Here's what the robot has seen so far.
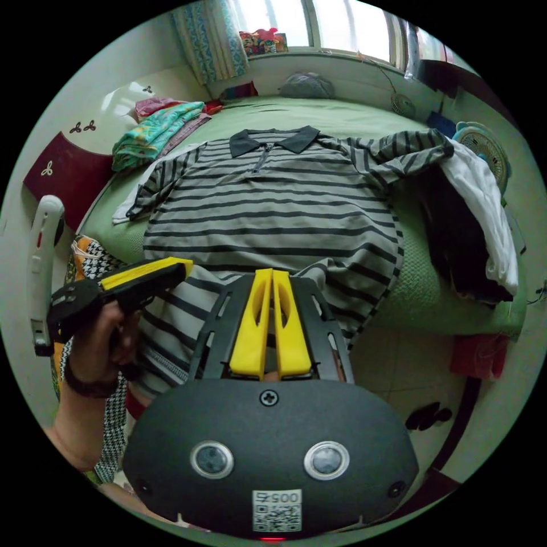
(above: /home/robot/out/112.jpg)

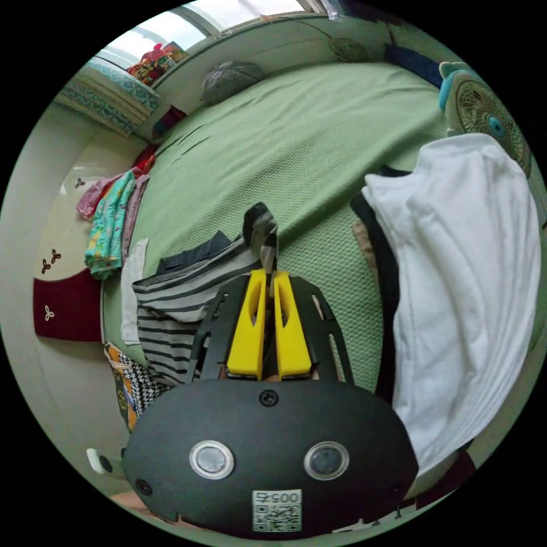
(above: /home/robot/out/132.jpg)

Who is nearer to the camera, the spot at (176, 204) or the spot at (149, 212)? the spot at (176, 204)
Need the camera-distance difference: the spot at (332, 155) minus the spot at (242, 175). -7.2 cm
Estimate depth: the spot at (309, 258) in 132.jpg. 21.9 cm
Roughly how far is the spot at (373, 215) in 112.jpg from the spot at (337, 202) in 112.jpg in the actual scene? 6.1 cm
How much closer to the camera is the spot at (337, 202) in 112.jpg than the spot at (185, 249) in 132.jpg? 9.9 cm
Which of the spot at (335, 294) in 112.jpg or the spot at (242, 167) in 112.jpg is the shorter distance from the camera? the spot at (335, 294) in 112.jpg
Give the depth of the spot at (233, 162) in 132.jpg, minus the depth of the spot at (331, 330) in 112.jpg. 24.7 cm
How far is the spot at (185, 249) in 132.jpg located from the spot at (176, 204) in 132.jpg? 18.2 cm
